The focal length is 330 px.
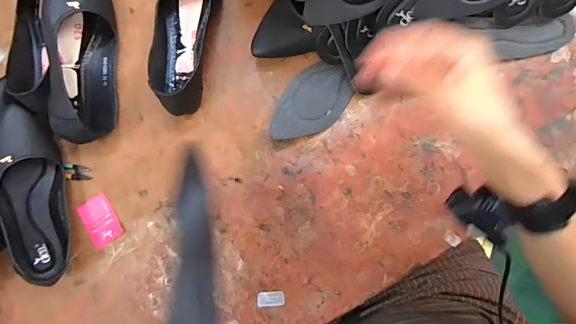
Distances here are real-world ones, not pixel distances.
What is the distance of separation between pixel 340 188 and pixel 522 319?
0.323m

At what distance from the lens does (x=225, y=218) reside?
0.494 metres

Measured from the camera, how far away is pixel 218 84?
1.645 feet

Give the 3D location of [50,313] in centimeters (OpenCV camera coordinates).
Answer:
(-37.9, 24.0, 52.6)

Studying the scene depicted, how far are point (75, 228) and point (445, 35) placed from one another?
0.571 meters

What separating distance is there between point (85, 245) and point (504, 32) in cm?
68.7

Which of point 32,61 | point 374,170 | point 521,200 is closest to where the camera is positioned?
point 521,200

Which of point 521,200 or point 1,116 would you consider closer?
point 521,200

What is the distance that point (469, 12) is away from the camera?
1.252 feet

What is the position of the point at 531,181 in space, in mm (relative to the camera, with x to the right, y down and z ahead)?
(202, 16, 274)

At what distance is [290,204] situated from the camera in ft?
1.591

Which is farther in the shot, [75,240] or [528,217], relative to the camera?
[75,240]

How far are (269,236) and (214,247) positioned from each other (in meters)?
0.084

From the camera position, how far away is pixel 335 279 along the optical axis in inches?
18.56

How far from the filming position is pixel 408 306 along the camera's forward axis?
49.3 centimetres

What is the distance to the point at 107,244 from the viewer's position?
52.2 cm

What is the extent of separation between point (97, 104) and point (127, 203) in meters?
0.161

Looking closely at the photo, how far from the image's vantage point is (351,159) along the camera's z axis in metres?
0.473

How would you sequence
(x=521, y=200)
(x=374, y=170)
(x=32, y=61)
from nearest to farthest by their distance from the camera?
1. (x=521, y=200)
2. (x=374, y=170)
3. (x=32, y=61)

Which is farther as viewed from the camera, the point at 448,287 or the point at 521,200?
the point at 448,287

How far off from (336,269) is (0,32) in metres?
0.663

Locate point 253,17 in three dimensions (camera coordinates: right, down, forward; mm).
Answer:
(-52, -218, 498)

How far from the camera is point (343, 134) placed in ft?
1.558
